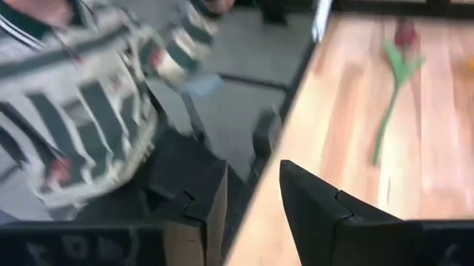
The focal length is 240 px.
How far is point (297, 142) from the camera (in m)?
0.36
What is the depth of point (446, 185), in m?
0.29
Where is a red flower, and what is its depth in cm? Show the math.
Pixel: (405, 32)
Edges: (395, 32), (416, 35)
Span in pixels = √((416 - 395)² + (35 - 32)²) = 21 px
Physical span ≈ 3.9 cm
Distance from the camera = focal length · physical span / span in pixels = 240 · 3.9 / 21 = 44.6 cm
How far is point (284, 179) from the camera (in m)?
0.10
